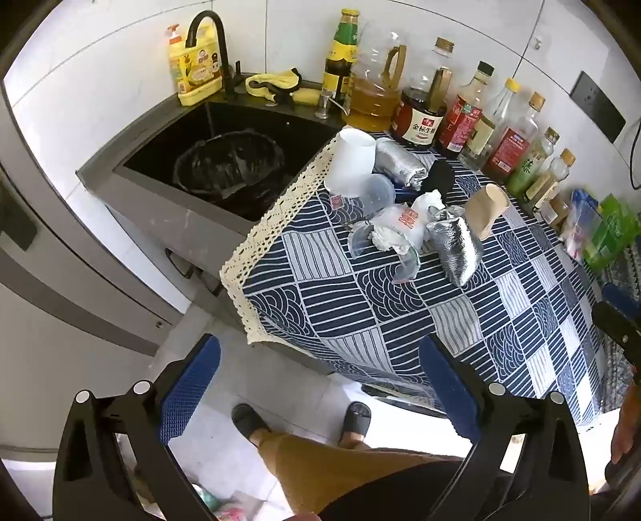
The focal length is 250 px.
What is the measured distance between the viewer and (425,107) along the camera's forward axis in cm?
37.1

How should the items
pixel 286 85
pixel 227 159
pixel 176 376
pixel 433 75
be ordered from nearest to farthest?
1. pixel 176 376
2. pixel 433 75
3. pixel 286 85
4. pixel 227 159

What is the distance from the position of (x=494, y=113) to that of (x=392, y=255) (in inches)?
15.16

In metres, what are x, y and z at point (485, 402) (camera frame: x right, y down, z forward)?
(0.056, 0.046, 0.061)

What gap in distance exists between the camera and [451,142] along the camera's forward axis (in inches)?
16.70

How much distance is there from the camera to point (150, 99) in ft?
1.360

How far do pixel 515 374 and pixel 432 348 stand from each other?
0.311 metres

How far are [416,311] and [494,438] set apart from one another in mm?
253

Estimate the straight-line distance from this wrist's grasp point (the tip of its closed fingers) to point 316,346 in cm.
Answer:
18.9

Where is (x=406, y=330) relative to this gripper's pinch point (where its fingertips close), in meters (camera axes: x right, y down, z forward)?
(0.102, 0.040, 0.146)

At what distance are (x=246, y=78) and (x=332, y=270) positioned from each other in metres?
0.634

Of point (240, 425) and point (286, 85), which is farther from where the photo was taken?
point (240, 425)

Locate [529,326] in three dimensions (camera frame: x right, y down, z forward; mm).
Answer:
(345, 98, 293)

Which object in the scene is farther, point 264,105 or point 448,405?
point 264,105

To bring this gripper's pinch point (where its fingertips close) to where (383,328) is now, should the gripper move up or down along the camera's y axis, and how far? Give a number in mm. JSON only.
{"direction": "down", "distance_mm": 36}

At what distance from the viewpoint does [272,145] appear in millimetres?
495

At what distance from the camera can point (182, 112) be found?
48.1 cm

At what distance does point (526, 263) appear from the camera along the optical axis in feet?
1.161

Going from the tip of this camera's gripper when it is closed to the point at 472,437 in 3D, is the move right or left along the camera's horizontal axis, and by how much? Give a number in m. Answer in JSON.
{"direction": "right", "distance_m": 0.050}

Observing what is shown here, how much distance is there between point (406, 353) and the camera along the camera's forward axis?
0.878 feet

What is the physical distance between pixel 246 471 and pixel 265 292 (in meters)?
1.050

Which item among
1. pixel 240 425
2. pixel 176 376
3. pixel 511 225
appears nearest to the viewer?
pixel 176 376

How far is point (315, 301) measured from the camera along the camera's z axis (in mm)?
283

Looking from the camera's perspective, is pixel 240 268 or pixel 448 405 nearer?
pixel 448 405

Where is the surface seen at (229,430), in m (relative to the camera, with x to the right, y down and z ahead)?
(-0.413, 0.727, 0.878)

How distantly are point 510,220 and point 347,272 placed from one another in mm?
391

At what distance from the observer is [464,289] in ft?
1.034
